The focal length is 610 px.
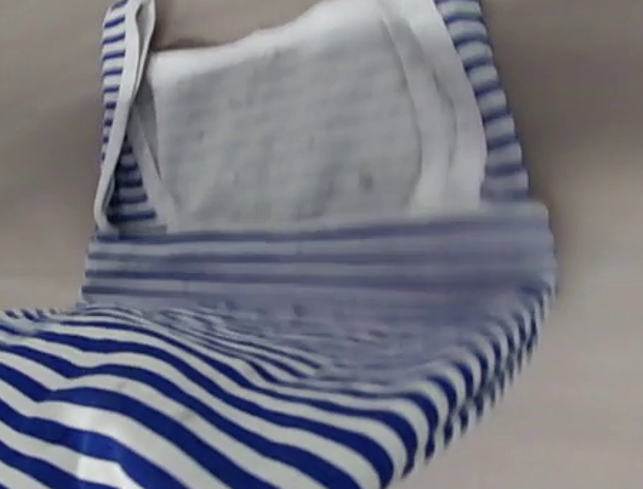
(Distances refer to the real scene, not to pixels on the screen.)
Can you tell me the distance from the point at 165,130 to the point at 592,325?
215 mm

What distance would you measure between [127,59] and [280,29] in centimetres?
9.2

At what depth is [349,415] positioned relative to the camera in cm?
9.8

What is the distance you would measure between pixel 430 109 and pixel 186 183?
0.124 metres

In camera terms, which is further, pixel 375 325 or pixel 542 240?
pixel 375 325

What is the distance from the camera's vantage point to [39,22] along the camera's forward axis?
35.9 centimetres

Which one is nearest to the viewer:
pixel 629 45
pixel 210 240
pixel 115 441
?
pixel 115 441

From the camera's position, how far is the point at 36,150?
0.354 metres

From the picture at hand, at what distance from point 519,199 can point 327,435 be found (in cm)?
13.5

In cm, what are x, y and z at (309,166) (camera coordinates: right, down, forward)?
(-0.5, -3.2, 24.7)

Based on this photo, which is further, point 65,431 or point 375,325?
point 375,325

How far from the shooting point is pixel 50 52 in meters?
0.349

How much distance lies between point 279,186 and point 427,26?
0.092m

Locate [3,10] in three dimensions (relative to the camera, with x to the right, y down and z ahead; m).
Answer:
(-0.237, -0.188, 0.390)

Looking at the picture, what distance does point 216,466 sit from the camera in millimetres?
84

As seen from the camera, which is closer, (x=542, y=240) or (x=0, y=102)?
(x=542, y=240)

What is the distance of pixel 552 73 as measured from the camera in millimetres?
196

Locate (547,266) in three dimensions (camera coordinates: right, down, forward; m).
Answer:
(0.077, 0.006, 0.194)

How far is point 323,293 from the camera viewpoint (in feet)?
0.785

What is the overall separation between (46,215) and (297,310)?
19.5 cm

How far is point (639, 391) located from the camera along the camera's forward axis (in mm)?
178

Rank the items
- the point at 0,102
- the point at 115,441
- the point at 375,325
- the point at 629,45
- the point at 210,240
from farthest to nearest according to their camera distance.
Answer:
1. the point at 0,102
2. the point at 210,240
3. the point at 375,325
4. the point at 629,45
5. the point at 115,441

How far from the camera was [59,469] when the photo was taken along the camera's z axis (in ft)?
0.318
